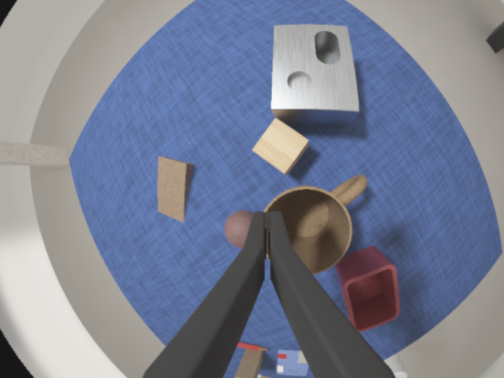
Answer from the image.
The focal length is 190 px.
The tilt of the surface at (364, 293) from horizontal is 0 deg.
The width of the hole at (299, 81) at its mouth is 0.022 m.
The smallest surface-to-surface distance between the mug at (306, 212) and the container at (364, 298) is 0.036 m.
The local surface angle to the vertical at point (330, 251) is 2 deg.
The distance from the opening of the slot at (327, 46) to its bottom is 0.035 m.
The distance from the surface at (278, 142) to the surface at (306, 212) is 0.086 m.
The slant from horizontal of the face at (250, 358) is 90 deg.
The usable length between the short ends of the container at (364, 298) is 0.072 m.
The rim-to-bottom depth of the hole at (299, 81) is 0.007 m.
